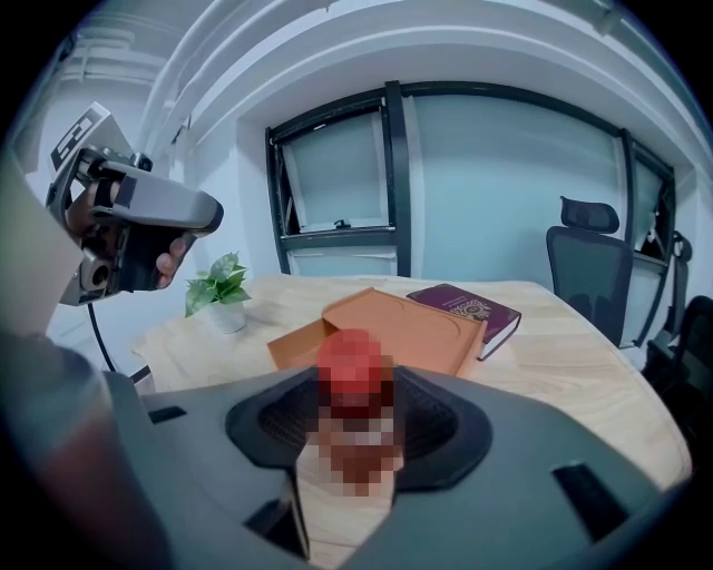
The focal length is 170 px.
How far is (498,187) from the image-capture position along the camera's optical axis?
0.70m

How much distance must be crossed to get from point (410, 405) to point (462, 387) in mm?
33

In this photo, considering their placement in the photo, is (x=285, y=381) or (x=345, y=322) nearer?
(x=285, y=381)

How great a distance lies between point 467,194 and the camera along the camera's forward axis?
0.78 metres

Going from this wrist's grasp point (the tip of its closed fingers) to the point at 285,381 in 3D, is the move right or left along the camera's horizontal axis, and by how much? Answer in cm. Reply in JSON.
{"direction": "left", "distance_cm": 3.2}

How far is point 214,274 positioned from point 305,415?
384mm

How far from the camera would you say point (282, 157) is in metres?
1.03

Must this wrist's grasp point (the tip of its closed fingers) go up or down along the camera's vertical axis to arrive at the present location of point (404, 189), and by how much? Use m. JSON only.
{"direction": "up", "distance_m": 0.532}

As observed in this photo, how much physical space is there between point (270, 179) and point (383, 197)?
828 millimetres

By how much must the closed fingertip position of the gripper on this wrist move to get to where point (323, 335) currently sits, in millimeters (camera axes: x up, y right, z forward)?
(-49, -62, 209)

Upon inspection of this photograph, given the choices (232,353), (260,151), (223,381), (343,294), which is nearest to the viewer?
(223,381)

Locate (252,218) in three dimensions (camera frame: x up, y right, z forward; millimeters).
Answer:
(429, -710, 976)

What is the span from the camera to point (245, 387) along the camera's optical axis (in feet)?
0.21

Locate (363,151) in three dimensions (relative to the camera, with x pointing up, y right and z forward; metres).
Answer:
(0.847, 0.030, 0.929)

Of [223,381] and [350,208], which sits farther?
[350,208]

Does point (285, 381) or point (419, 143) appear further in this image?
point (419, 143)

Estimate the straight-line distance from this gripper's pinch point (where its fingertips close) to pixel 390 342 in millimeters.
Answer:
129

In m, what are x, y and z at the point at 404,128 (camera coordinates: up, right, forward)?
(0.795, 0.236, 0.671)

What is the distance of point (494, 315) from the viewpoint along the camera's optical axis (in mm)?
282

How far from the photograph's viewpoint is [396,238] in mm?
891

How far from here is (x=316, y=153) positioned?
1.02 m

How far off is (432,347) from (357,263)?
0.96m

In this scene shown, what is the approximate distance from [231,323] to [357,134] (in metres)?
1.23

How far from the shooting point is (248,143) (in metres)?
0.82

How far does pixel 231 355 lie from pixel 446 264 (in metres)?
1.07

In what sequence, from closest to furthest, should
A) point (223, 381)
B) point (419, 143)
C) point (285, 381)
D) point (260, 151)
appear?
1. point (285, 381)
2. point (223, 381)
3. point (419, 143)
4. point (260, 151)

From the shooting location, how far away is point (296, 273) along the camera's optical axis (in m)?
1.33
